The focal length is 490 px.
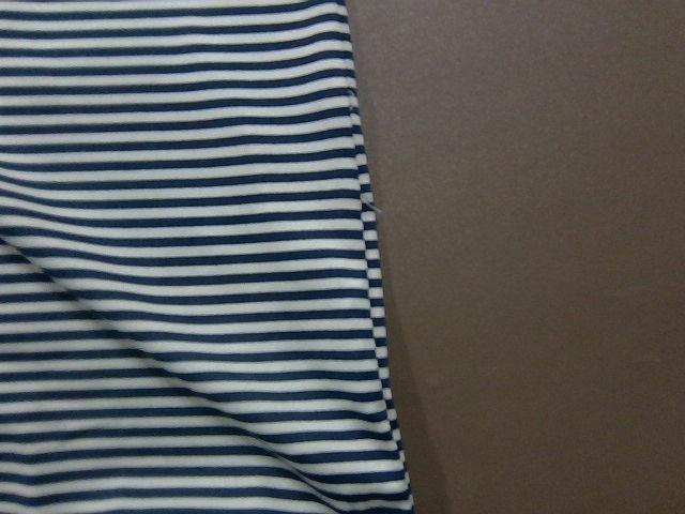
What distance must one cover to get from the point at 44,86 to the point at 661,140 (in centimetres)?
20.9

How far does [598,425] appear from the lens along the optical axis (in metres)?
0.164

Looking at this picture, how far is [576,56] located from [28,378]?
20.9cm

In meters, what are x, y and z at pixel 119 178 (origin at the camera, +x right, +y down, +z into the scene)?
(-0.073, -0.025, 0.162)

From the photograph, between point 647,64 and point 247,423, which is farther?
point 647,64

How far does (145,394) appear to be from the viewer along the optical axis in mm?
156

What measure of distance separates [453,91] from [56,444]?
0.171 meters

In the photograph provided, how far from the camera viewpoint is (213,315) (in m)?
0.157

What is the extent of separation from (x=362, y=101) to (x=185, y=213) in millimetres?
69

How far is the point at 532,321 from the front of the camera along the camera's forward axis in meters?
0.164

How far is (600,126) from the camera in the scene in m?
0.169

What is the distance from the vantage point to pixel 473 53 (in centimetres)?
16.7

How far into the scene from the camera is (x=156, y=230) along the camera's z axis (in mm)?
160

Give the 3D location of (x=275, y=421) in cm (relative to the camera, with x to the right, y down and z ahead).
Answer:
(-2.1, 5.0, 15.0)

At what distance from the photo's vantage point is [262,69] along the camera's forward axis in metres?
0.164

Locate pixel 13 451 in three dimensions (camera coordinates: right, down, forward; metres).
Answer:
(-0.103, 0.061, 0.154)

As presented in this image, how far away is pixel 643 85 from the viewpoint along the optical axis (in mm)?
170

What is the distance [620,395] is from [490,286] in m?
0.057

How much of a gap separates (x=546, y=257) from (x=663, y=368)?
0.054m
